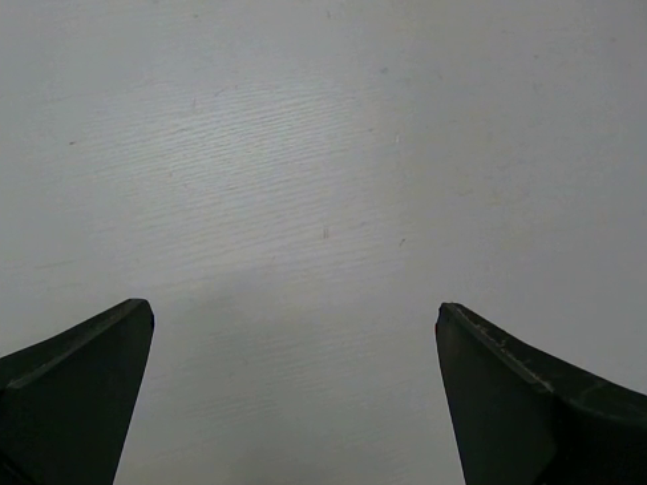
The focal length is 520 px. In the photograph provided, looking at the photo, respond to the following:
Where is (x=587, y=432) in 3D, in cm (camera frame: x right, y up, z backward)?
(3.5, -2.5, -6.9)

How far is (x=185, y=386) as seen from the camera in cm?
32.6

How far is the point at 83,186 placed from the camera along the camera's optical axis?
326 millimetres

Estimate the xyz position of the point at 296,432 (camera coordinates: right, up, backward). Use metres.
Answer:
(-0.017, -0.123, -0.335)

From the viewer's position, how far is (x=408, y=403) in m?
0.348

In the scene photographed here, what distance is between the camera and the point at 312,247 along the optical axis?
34.7 cm

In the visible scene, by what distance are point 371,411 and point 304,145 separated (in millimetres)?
182

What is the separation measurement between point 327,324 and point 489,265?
0.398 ft

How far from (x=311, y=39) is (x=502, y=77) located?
140mm

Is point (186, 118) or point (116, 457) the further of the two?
point (186, 118)

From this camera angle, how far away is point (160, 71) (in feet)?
1.117

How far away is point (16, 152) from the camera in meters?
0.322

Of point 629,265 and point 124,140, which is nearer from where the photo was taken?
point 124,140

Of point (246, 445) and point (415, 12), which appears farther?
point (415, 12)

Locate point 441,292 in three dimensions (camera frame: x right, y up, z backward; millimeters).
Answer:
(81, -35, -358)

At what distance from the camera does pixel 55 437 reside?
95 mm

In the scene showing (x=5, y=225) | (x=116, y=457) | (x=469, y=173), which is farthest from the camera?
(x=469, y=173)

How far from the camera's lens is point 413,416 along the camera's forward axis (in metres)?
0.348

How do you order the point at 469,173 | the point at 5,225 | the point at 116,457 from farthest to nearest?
the point at 469,173 → the point at 5,225 → the point at 116,457

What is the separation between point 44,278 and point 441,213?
0.263 meters

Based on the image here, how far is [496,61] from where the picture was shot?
380mm

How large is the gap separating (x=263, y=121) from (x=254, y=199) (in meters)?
0.053

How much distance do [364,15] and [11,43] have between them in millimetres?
233
